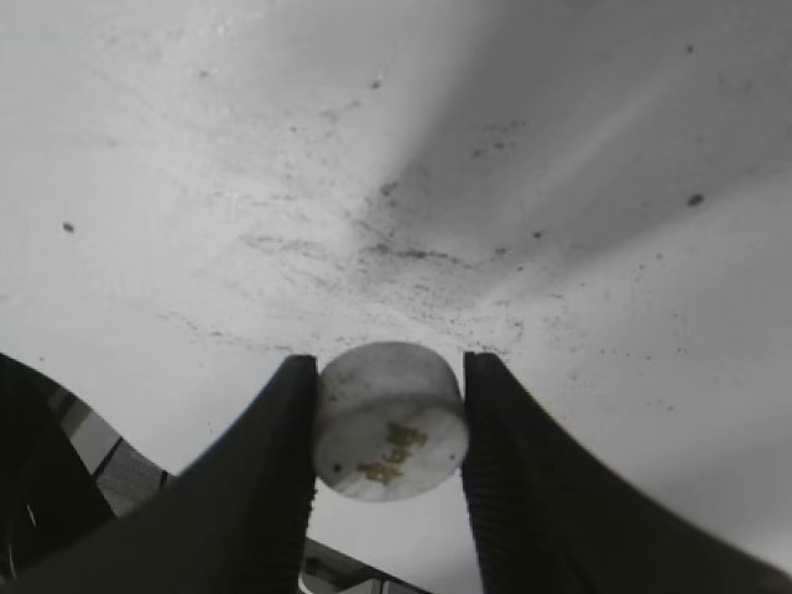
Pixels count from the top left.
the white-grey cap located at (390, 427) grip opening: 2.6 cm
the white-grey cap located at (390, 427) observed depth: 10.3 cm
